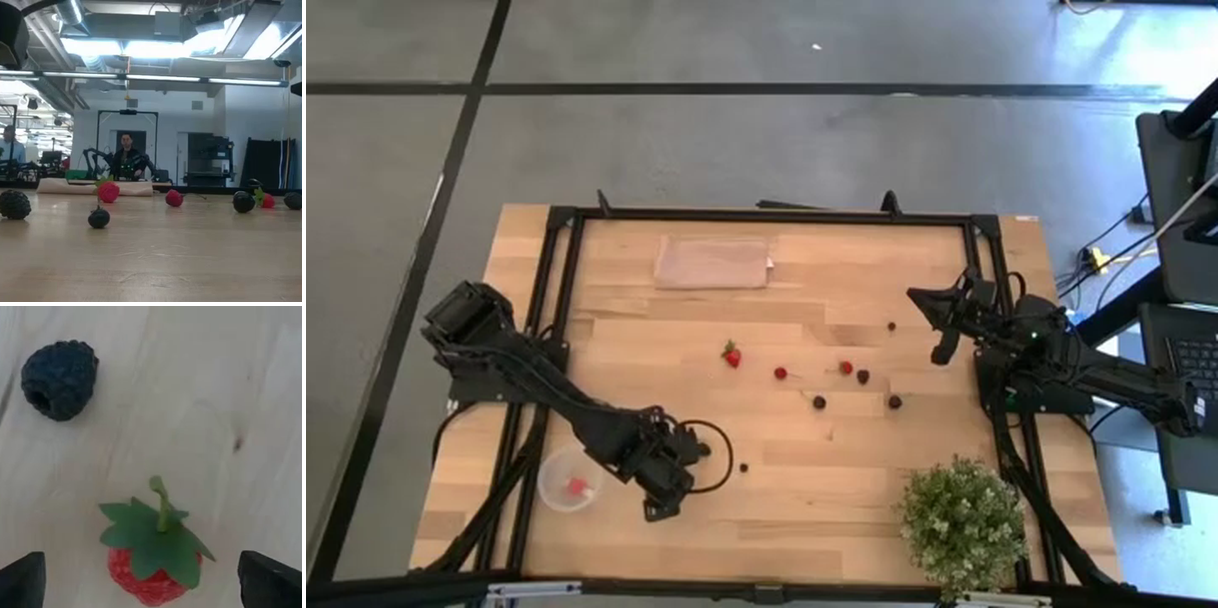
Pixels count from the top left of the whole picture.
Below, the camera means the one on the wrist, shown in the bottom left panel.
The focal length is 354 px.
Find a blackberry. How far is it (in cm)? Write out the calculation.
Location: (61, 380)
Opposite edges: (32, 406), (91, 347)
Apparent size = sqrt((91 - 32)**2 + (406 - 347)**2) = 83 px
Real size ~ 2.9 cm
Depth = focal length * real size / apparent size = 354 * 2.9 / 83 = 12.4 cm
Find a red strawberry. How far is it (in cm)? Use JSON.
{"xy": [154, 557], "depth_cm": 11.4}
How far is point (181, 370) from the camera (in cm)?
13.4
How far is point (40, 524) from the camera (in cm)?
13.7
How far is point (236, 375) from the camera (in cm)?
13.6
